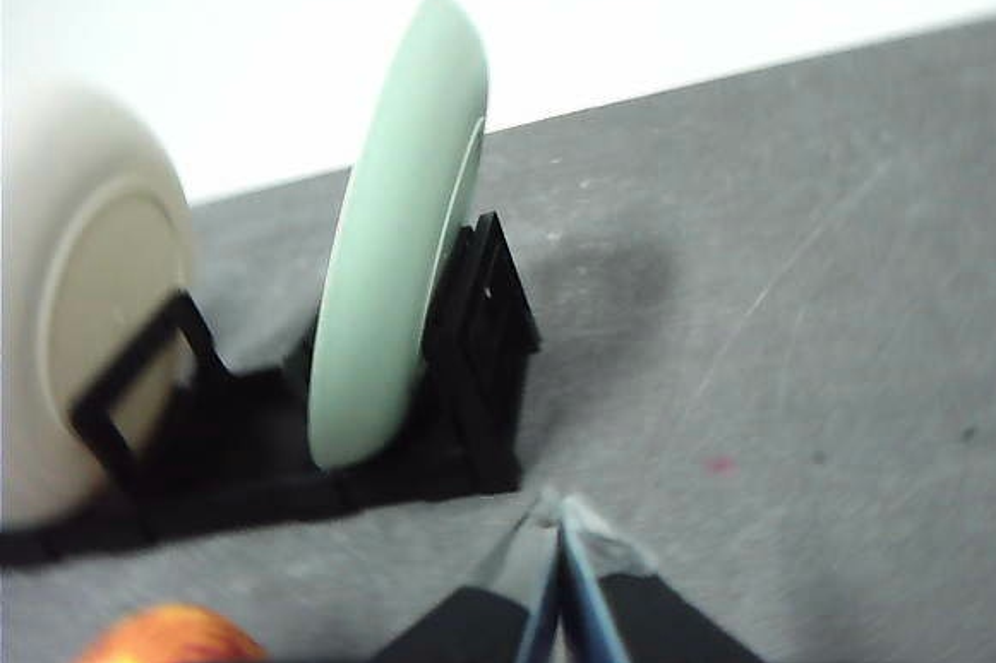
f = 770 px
So how far away from us is the apple at (x=162, y=639) in this picture? -> 8.6 inches.
Exercise: find the lateral displacement from the fingertips to the apple at (x=162, y=639). -> Left by 4.4 inches.
What vertical offset, in the gripper frame, lies between the apple at (x=162, y=639) and the gripper's approach axis? -> Down by 3.1 inches.
